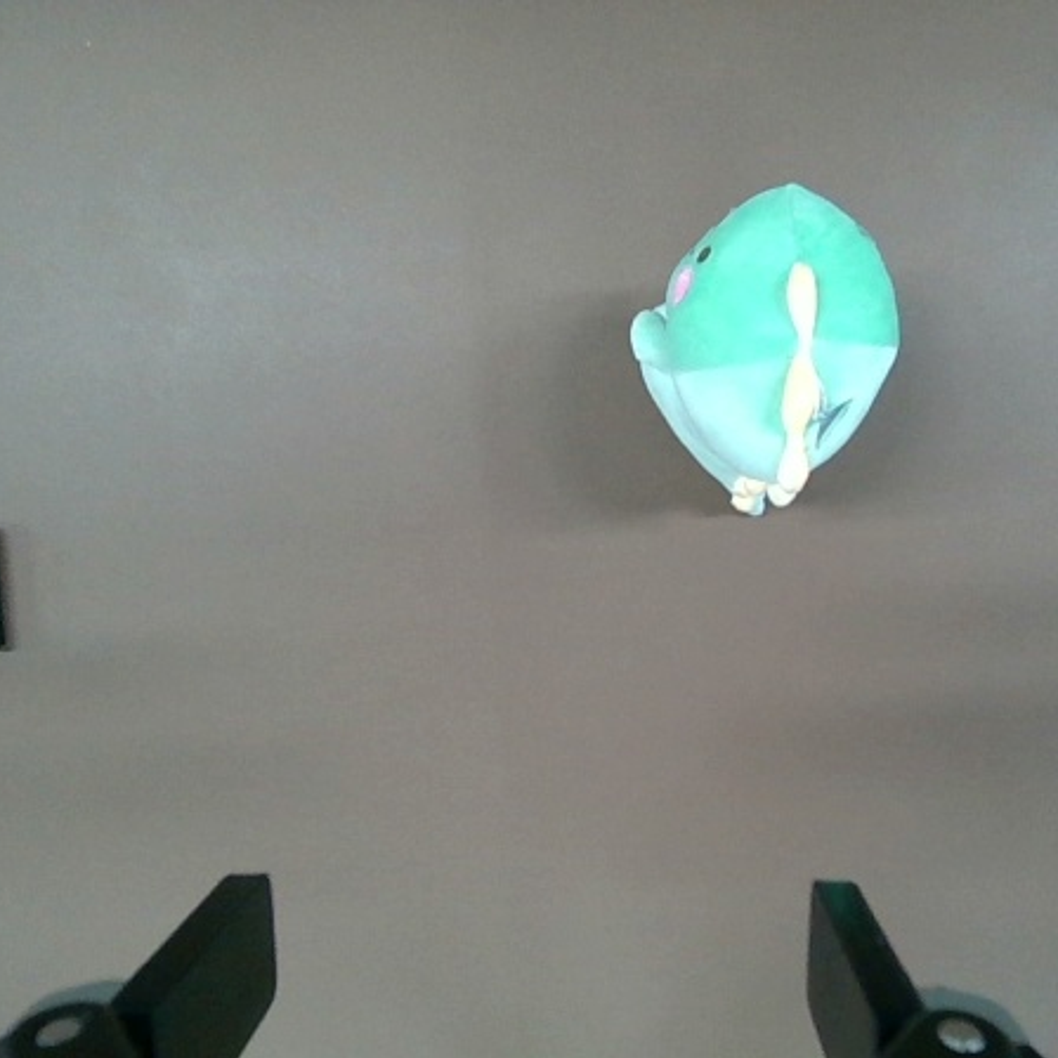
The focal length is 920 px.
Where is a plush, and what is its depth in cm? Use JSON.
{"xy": [771, 343], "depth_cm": 38.5}
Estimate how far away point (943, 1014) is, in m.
0.108
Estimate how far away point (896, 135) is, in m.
0.529
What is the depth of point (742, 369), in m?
0.395
